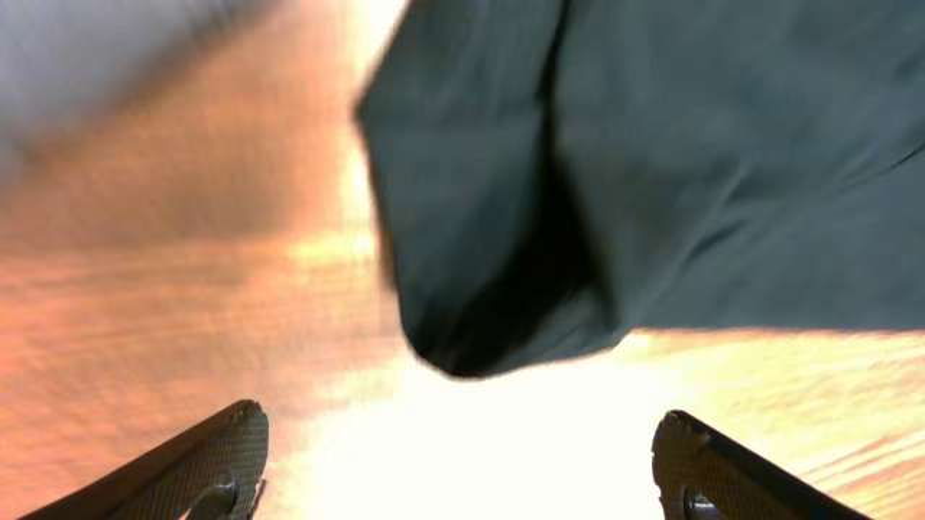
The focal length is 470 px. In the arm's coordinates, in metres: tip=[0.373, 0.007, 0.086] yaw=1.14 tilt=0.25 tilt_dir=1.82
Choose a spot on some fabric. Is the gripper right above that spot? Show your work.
Fabric: pixel (646, 163)
Where the gripper would land: (415, 276)
Gap right in the picture ≈ 0.096 m
Gap up in the picture ≈ 0.042 m
Picture right, in the arm's axes = (cos(yaw), sin(yaw)) = (cos(1.14), sin(1.14)) = (0.418, 0.909)
Picture up, in the arm's axes = (-sin(yaw), cos(yaw)) = (-0.909, 0.418)
Move = gap right × picture right + gap up × picture up = 0.096 × (0.418, 0.909) + 0.042 × (-0.909, 0.418) = (0.002, 0.105) m
Goal = tip + move = (0.373, 0.007) + (0.002, 0.105) = (0.375, 0.112) m
Length of the move = √(0.002² + 0.105²) = 0.105 m
Lined up (within 0.02 m)? 0.105 ≥ 0.02, so no
